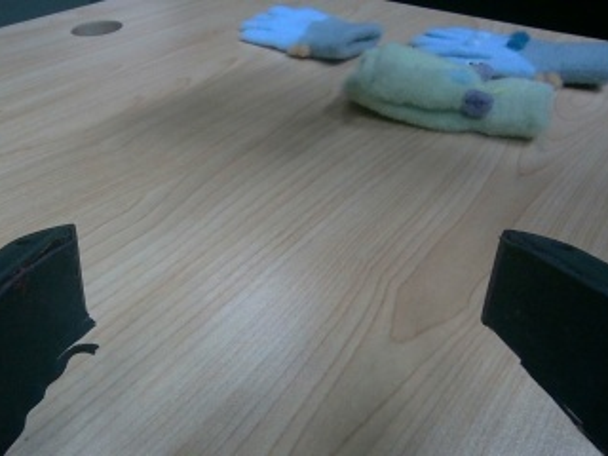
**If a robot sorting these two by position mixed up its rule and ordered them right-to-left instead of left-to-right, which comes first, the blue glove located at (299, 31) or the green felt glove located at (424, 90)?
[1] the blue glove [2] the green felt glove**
2

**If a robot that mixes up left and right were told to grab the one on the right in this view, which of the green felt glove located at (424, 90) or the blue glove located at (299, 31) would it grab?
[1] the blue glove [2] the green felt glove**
1

